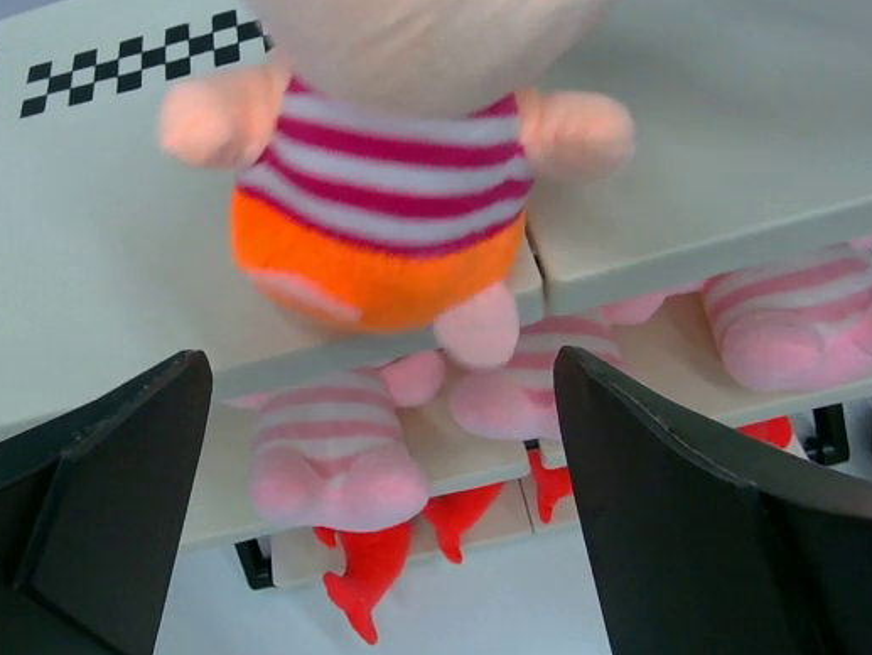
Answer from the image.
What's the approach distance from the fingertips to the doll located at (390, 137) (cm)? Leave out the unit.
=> 3.5
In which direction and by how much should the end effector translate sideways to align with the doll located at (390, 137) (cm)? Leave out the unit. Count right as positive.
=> 0.2
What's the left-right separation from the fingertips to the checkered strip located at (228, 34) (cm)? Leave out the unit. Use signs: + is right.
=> -7.3
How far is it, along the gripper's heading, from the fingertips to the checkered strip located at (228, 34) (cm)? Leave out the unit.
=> 20.9
